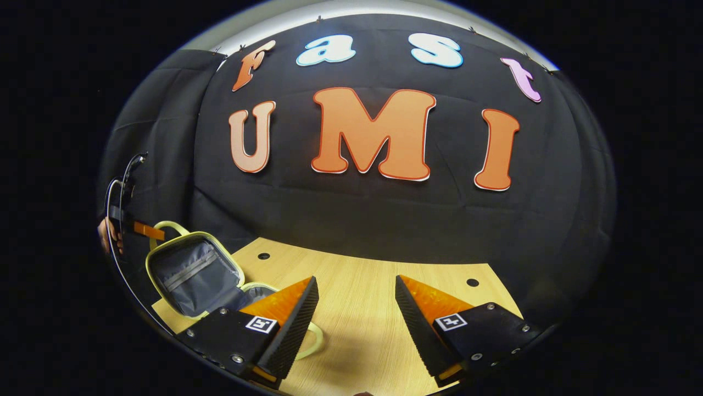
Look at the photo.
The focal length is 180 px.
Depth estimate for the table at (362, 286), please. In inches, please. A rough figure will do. around 21 in
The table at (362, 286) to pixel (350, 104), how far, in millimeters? around 626 mm
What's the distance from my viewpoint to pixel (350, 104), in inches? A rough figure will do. around 17 in
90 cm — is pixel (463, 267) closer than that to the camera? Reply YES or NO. YES
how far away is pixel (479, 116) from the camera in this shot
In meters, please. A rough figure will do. around 0.35 m
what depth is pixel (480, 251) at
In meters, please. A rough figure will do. around 0.53 m
